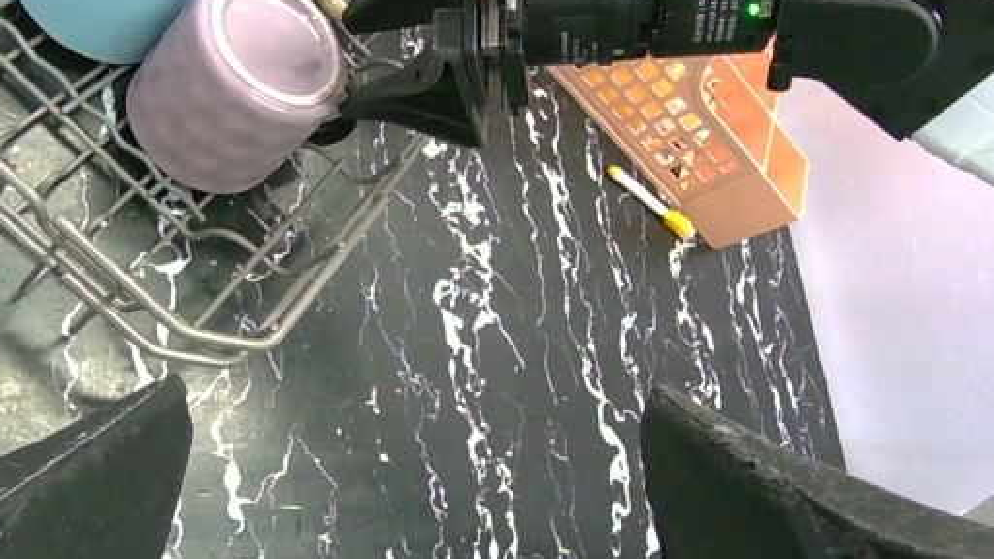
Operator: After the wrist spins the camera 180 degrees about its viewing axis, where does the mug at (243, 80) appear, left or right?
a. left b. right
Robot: b. right
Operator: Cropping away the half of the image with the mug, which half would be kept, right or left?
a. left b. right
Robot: b. right
